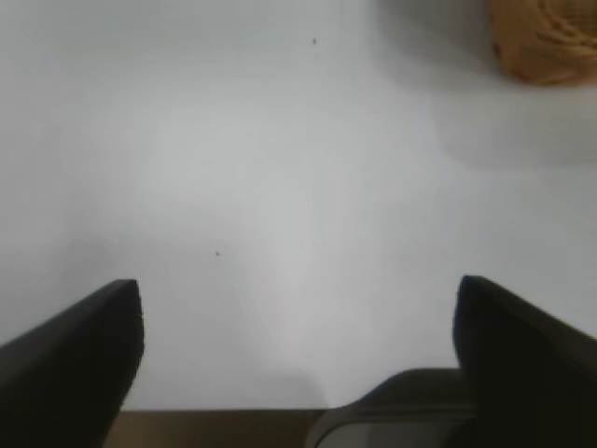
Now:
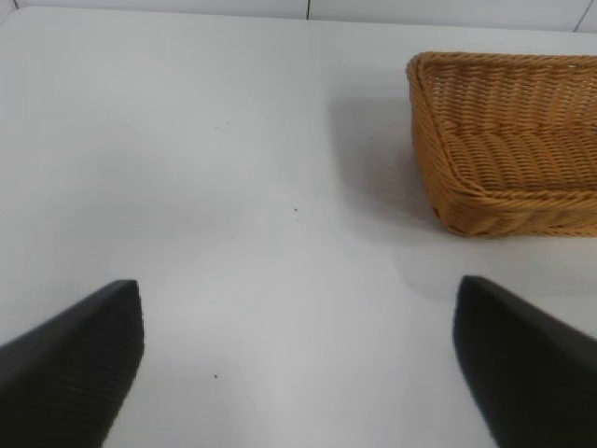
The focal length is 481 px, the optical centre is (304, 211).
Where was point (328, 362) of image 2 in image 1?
[349, 236]
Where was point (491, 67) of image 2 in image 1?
out of view
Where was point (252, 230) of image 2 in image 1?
[262, 68]
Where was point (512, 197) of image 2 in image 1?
out of view
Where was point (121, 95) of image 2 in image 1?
out of view
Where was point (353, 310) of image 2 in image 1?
[380, 176]
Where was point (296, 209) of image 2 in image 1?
[317, 40]
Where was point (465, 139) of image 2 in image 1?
out of view
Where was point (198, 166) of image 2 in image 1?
out of view
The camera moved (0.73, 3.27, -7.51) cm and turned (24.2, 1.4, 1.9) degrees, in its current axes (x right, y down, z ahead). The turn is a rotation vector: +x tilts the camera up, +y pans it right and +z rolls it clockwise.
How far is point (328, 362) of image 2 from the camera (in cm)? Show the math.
Same point in image 1: (349, 236)
Lens distortion: small
Without the rotation = (349, 236) rotated by (-24.2, -1.4, -1.9) degrees = (346, 456)
Disparity in y = 456 - 362 = 94 px
Pixels from centre = 456 - 211 = 245 px
Depth = (focal length * move down - pixels from centre * move ahead) / disparity = (481 * 3.27 - 245 * (-7.51)) / 94 = (1572.87 - (-1839.95)) / 94 = 3412.82 / 94 = 36.3 cm
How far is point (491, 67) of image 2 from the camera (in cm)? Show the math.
Same point in image 1: out of view, so can't triangulate
Estimated depth ~ 49.5 cm
